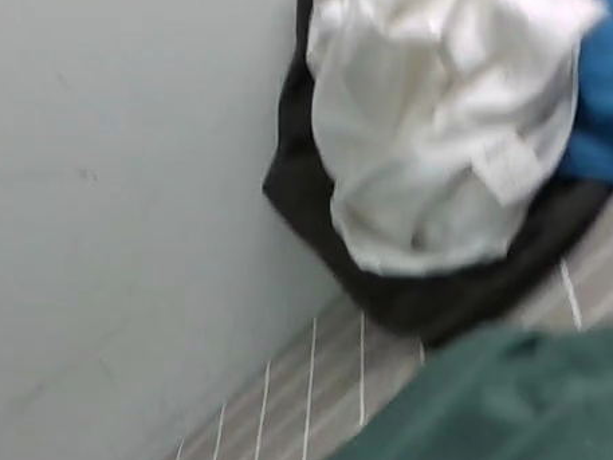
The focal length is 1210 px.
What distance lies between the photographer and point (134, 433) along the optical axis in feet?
2.996

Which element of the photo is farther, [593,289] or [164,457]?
[164,457]

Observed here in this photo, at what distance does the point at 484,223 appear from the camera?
0.607m

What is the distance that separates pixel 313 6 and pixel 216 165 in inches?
5.35

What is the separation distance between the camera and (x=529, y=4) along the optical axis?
0.587m

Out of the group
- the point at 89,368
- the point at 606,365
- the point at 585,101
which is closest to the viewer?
the point at 606,365

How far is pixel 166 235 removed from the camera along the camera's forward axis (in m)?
0.839

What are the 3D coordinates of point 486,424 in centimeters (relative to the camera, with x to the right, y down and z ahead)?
(8.0, 8.6, 53.2)

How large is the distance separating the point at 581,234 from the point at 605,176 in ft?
0.101

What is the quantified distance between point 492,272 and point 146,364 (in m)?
0.355

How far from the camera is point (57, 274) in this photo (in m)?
0.857

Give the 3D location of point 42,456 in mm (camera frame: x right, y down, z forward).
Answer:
(-202, 174, 927)

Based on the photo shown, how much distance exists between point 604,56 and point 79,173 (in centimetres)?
37.5

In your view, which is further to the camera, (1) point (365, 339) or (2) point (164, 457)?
(2) point (164, 457)

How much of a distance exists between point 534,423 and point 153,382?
1.435 ft

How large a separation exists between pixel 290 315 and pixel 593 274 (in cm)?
32.7

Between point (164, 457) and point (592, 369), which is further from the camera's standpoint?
point (164, 457)

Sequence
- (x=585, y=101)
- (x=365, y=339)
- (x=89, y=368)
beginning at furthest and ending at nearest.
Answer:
(x=89, y=368) → (x=365, y=339) → (x=585, y=101)

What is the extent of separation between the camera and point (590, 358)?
1.663ft

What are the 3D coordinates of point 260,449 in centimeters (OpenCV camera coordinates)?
(-2.9, 14.1, 77.0)

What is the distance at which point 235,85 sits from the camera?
31.05 inches

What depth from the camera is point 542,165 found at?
59.8 centimetres

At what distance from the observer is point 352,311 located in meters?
0.794
